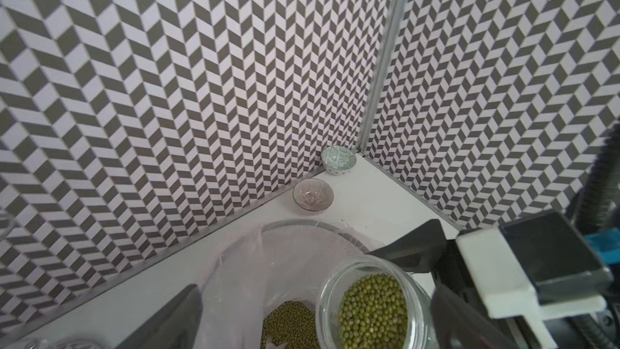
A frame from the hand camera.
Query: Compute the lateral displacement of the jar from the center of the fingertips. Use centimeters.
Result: 4.3 right
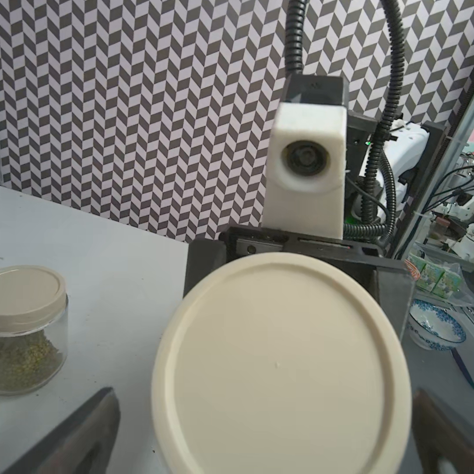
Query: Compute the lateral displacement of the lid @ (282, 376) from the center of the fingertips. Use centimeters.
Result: 1.1 right
